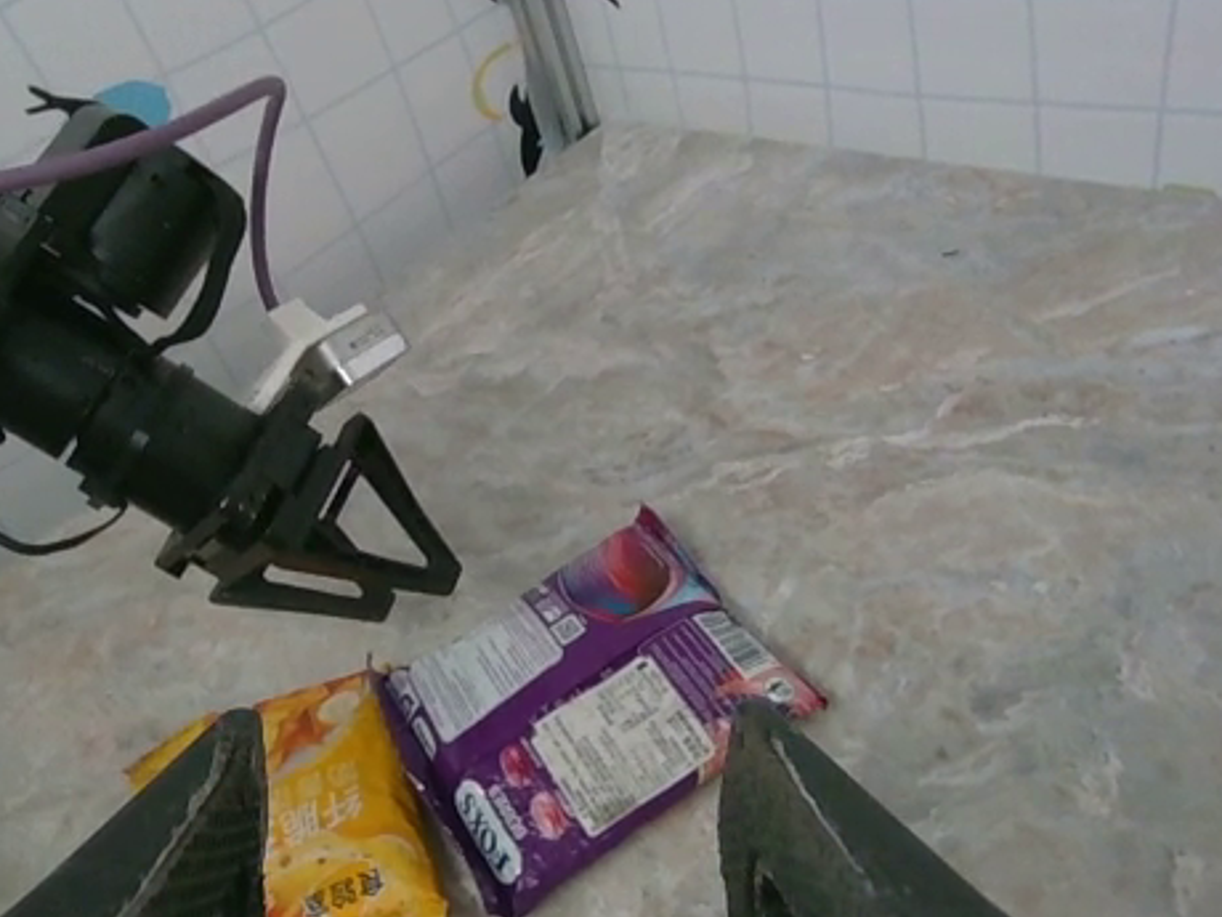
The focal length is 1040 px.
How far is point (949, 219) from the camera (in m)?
0.638
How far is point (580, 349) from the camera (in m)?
0.662
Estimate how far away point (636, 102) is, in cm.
91.5
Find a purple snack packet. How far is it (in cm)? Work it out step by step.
Location: (567, 718)
Edges: (434, 809), (722, 609)
Span in pixels = sqrt((722 - 434)^2 + (809 - 609)^2) = 351 px
True span: about 14.3 cm
Distance = focal length * true span / span in pixels = 1040 * 14.3 / 351 = 42.4 cm
